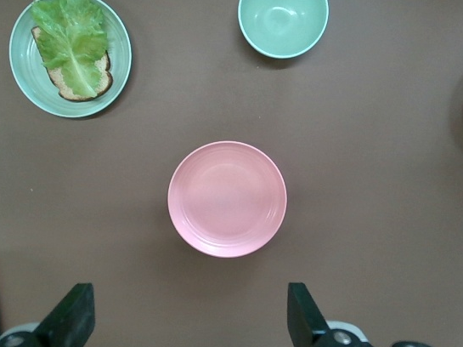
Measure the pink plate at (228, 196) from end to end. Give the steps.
Actual size ~ 19.5 cm
Endpoints: (168, 199), (285, 199)
Apparent size = 285 - 168 = 117 px
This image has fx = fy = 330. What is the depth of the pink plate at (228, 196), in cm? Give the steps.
Distance from the camera = focal length * actual size / apparent size = 330 * 19.5 / 117 = 55.0 cm
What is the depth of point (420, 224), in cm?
56.8
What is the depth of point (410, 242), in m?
0.57
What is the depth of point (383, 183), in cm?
56.2
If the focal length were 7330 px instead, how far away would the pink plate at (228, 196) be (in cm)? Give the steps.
Distance from the camera = focal length * actual size / apparent size = 7330 * 19.5 / 117 = 1221.7 cm
